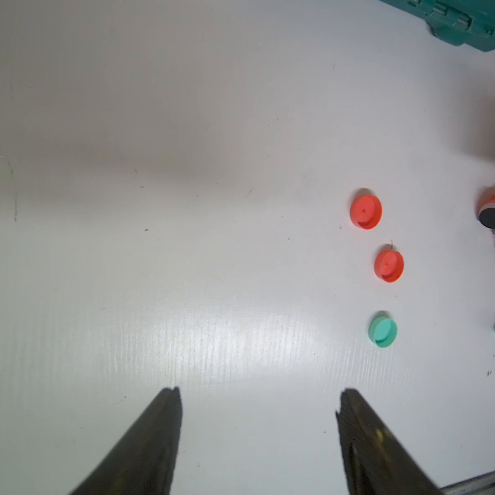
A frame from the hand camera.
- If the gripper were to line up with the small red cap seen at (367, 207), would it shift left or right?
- right
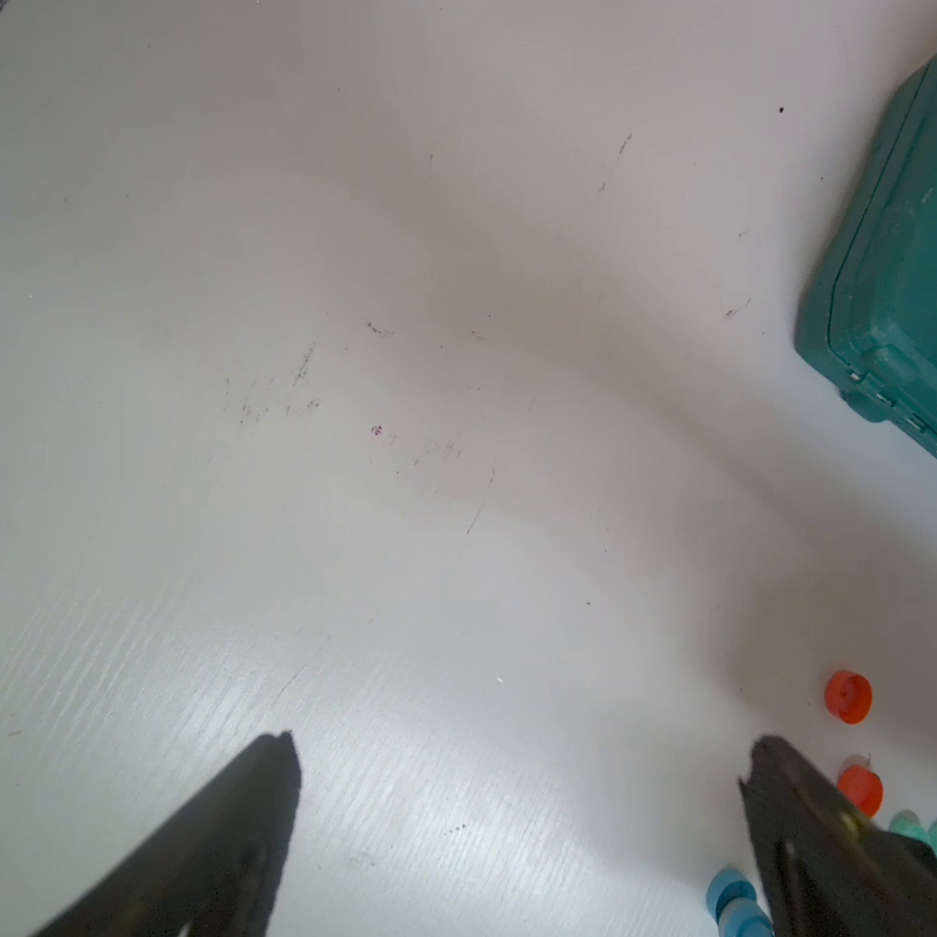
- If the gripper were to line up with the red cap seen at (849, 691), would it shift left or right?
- right
